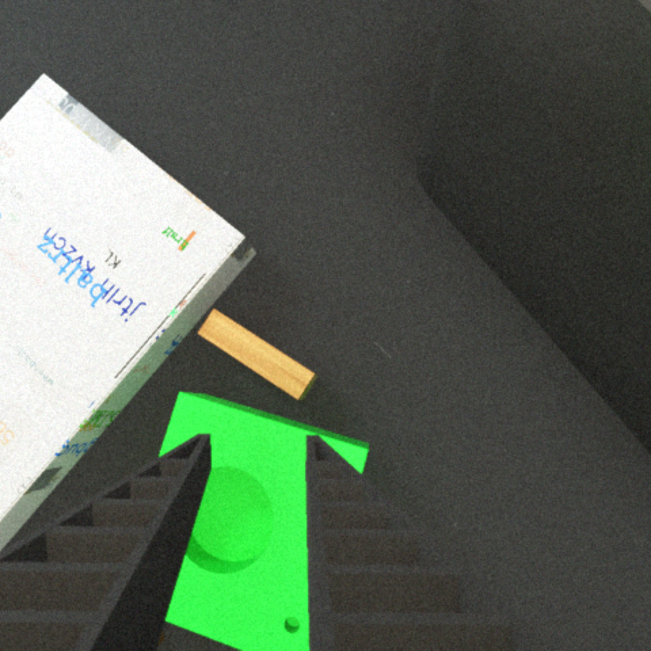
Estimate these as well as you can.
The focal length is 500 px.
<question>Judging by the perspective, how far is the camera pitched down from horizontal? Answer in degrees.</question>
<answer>79°</answer>
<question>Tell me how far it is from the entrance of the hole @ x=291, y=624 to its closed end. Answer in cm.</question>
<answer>0.7 cm</answer>
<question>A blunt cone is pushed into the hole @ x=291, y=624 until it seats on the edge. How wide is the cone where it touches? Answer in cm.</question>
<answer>0.7 cm</answer>
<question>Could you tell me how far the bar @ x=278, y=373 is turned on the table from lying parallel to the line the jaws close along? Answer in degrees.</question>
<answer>32°</answer>
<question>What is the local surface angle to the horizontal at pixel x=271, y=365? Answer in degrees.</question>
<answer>0°</answer>
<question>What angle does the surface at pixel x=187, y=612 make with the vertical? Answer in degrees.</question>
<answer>90°</answer>
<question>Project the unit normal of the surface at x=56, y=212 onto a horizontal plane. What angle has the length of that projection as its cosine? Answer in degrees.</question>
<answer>90°</answer>
